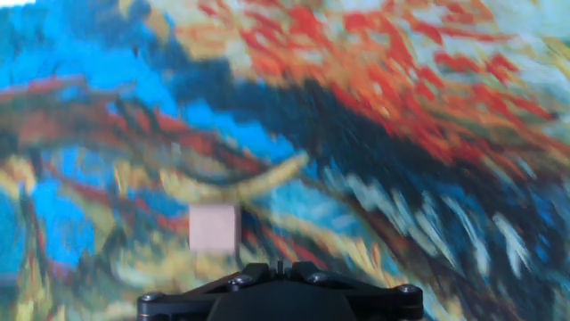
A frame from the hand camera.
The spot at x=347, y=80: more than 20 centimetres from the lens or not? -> yes
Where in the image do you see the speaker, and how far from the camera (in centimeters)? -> not visible
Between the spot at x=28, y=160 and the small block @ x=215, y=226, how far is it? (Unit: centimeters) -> 14.3
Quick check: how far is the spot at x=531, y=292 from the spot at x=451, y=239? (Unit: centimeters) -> 7.0
